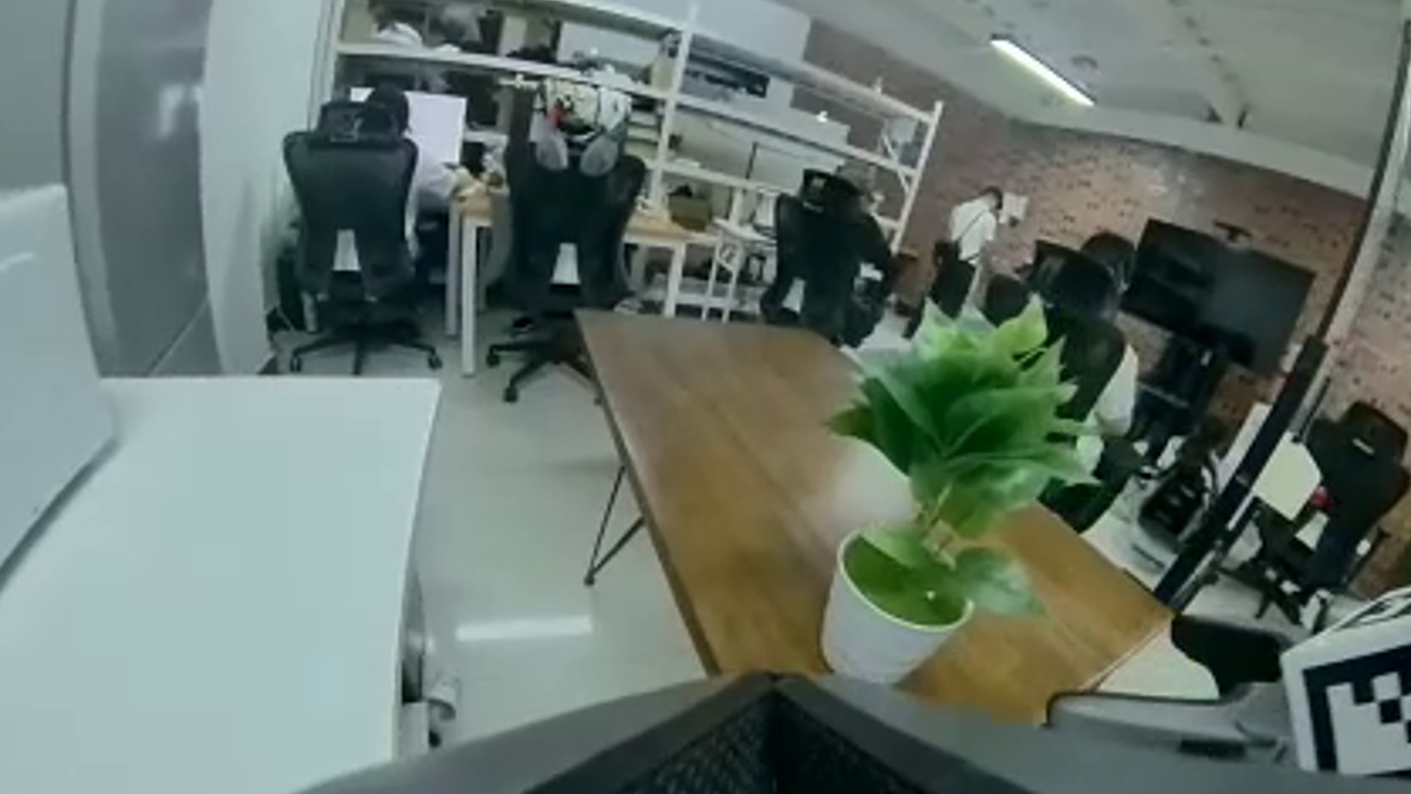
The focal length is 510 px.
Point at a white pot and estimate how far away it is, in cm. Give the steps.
Location: (879, 647)
Endpoints: (833, 595), (931, 655)
Span in pixels = √((931 - 833)² + (655 - 595)²) = 115 px
True span ≈ 7.7 cm
Distance from the camera = focal length × true span / span in pixels = 510 × 7.7 / 115 = 34.1 cm
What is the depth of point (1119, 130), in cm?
421.9
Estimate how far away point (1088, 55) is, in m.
3.562
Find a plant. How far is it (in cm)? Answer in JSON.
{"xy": [967, 413], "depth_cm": 28.6}
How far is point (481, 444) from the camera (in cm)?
185.9
